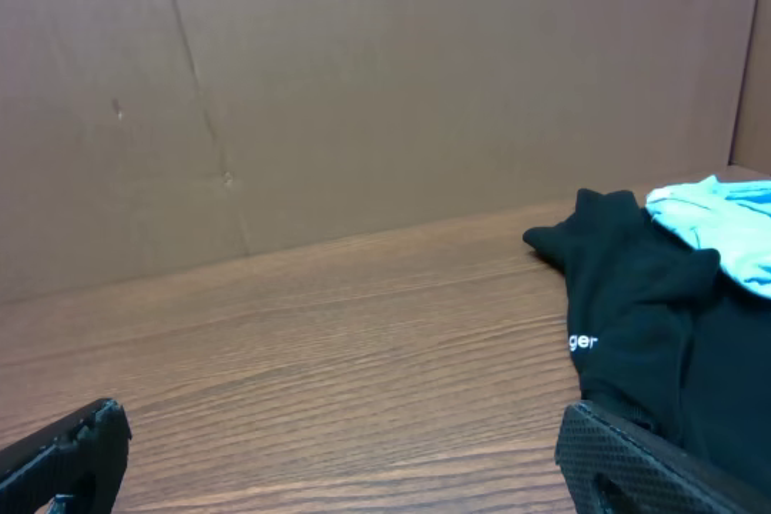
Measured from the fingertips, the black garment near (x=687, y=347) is thirty-two centimetres away.
